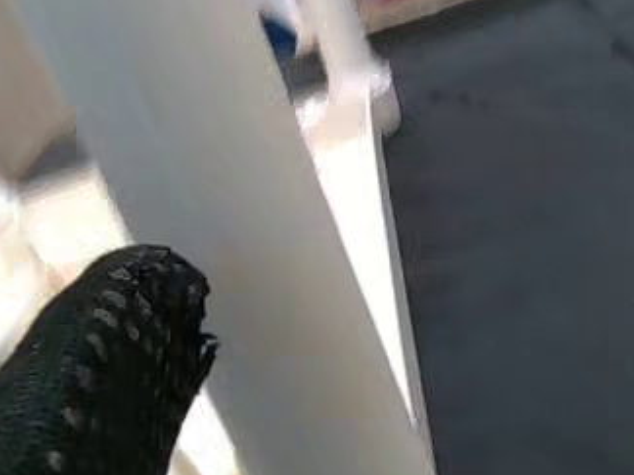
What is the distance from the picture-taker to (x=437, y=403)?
31.2 centimetres

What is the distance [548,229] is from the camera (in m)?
0.401

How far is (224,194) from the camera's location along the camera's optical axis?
117mm

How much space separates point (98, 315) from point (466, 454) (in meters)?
0.228

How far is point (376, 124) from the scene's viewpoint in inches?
23.35

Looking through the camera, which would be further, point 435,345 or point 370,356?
point 435,345

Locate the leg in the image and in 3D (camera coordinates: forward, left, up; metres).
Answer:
[284, 317], at (0.124, 0.005, -0.012)

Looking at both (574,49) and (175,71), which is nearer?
(175,71)

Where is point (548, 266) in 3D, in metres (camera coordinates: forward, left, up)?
(0.370, -0.111, -0.014)

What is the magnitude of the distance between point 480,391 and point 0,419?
0.870 feet

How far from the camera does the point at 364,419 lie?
0.133 m

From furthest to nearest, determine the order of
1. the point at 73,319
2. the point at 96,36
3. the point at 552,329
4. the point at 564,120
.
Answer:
the point at 564,120 > the point at 552,329 > the point at 96,36 > the point at 73,319

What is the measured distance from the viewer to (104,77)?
11.2 cm

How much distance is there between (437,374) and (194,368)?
0.790ft

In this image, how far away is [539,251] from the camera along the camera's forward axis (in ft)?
1.265

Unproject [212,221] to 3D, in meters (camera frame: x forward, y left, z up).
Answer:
(0.117, 0.015, 0.002)

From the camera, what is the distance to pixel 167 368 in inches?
3.58

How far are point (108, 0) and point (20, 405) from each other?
6.2cm
